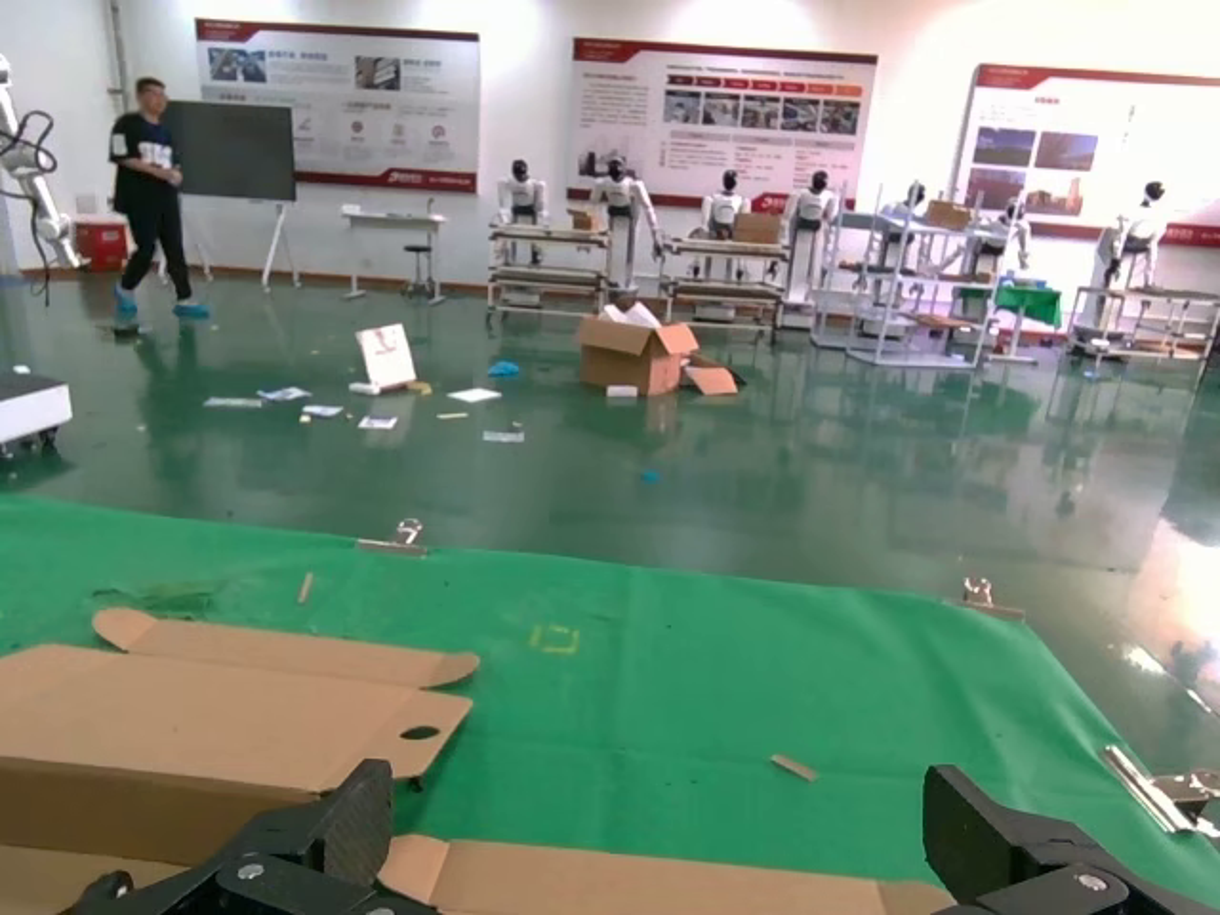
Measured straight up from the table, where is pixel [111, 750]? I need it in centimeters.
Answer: ~4.1 centimetres.
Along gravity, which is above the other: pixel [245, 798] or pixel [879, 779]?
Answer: Pixel [245, 798].
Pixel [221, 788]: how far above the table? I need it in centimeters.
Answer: ~4.4 centimetres.
